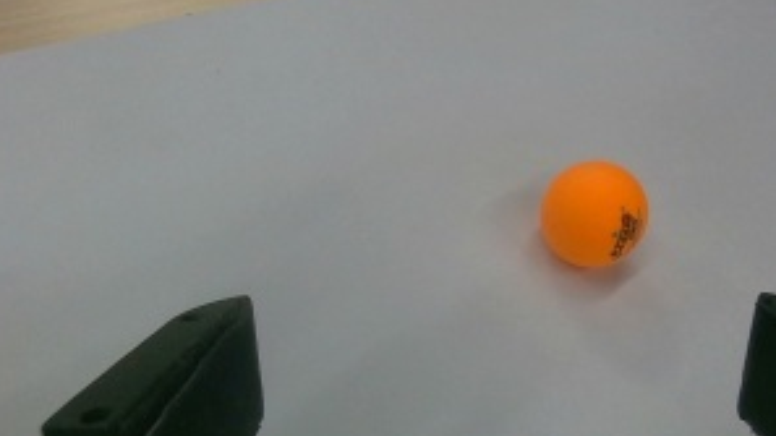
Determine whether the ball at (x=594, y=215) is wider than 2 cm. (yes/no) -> yes
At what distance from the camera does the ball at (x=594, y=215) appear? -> 19.9 cm
